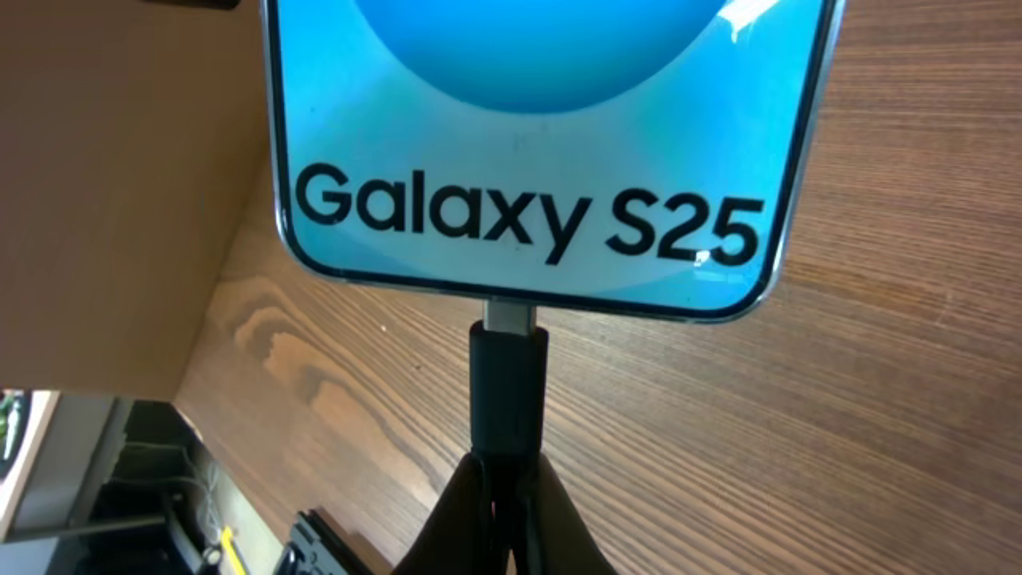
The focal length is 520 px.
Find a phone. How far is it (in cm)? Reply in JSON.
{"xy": [540, 150], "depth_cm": 6.6}
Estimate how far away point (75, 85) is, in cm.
59.7
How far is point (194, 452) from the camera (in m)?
2.604
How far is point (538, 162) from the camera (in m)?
0.067
